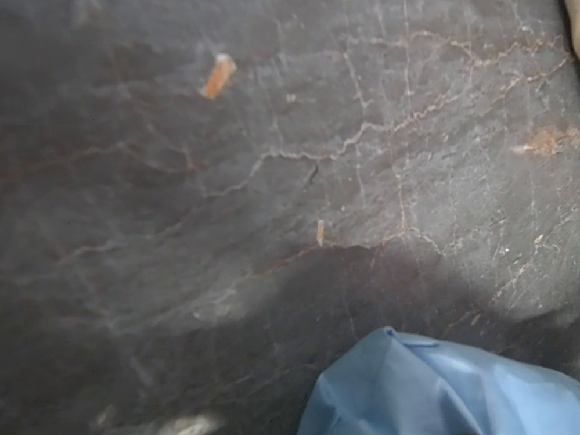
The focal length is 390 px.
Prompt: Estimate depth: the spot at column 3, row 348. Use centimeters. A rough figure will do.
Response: 7 centimeters

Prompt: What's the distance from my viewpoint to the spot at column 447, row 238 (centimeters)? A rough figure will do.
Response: 12 centimeters

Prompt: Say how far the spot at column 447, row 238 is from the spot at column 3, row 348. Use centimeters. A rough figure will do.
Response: 11 centimeters

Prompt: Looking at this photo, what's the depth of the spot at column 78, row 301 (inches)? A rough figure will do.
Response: 3 inches

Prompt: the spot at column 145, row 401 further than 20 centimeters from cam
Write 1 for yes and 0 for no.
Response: 0

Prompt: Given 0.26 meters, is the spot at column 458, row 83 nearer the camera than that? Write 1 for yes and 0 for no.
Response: 1

